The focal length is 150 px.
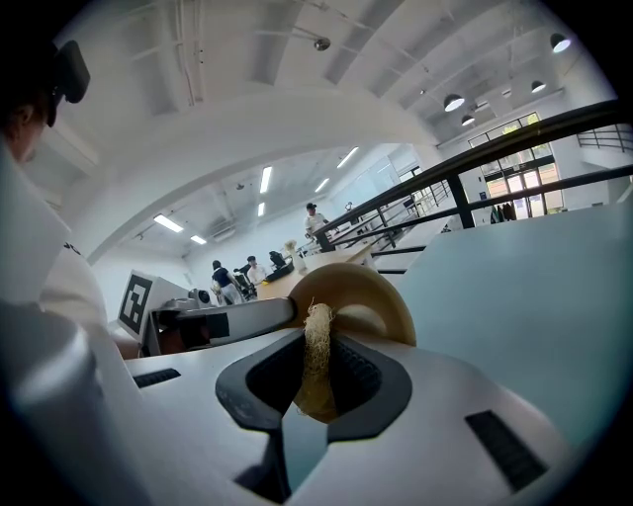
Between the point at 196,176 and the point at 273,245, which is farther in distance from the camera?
the point at 273,245

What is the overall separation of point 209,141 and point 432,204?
5350 millimetres

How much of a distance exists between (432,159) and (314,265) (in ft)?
20.013

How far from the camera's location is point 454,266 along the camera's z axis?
0.986ft

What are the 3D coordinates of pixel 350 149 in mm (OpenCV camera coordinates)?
(1128, -3523, 4392)

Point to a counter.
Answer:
[282, 283]

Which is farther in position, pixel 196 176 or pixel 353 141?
pixel 353 141

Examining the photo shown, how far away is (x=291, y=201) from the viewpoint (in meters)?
5.766

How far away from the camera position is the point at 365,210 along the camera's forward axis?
105.1cm

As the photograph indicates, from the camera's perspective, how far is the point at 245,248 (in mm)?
5428

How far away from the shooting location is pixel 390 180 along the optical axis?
484.1cm

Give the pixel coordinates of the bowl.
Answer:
(368, 288)

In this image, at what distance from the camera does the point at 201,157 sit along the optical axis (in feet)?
4.273

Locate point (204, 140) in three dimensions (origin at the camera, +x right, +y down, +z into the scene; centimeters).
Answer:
(-138.4, -138.5, 130.2)

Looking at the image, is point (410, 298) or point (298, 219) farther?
point (298, 219)

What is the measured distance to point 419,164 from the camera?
3.954 m

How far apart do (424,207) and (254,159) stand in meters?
4.237

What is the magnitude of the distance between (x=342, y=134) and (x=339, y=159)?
2823 mm

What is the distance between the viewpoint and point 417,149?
3.869 meters
